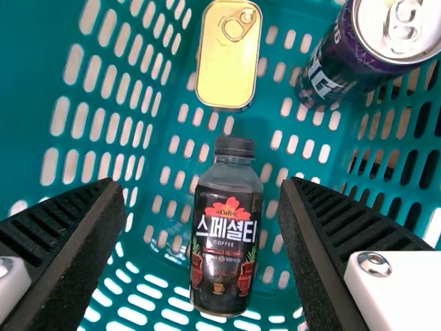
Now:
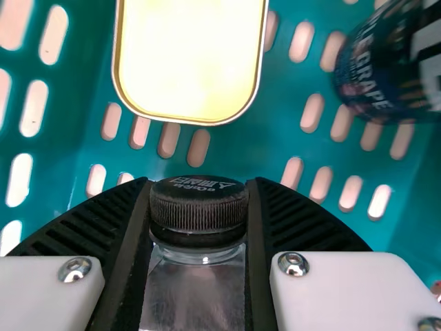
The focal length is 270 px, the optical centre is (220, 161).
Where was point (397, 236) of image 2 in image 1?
[334, 171]
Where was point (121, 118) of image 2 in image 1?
[189, 110]
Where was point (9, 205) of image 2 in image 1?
[143, 147]
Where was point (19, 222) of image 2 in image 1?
[144, 158]
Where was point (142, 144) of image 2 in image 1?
[199, 125]
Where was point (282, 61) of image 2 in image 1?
[270, 82]
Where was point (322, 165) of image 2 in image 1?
[292, 134]
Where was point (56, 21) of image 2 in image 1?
[167, 66]
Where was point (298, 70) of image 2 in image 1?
[278, 86]
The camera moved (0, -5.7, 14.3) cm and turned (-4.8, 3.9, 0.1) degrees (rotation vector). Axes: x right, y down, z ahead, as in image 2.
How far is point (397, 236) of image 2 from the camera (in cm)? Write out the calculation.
Same point in image 1: (334, 171)
Lens distortion: small
With the camera's turn undone = (334, 171) rotated by (4.8, -3.9, -0.1) degrees = (313, 148)
Shift in y = 148 - 236 = -88 px
Pixels from centre = 148 - 161 = -13 px
Depth = (focal length × move down - pixels from centre × move ahead) / shift = (270 × (-5.7) - (-13) × 14.3) / (-88) = (-1539 - (-185.9)) / (-88) = -1353.1 / (-88) = 15.4 cm
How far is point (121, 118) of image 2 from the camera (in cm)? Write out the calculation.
Same point in image 1: (189, 110)
Lens distortion: small
With the camera's turn undone = (189, 110) rotated by (4.8, -3.9, -0.1) degrees = (169, 86)
Shift in x = 169 - 121 = 48 px
Pixels from centre = 169 - 220 = -51 px
Depth = (focal length × move right - pixels from centre × move ahead) / shift = (270 × 0 - (-51) × 14.3) / 48 = (0 - (-729.3)) / 48 = 729.3 / 48 = 15.2 cm
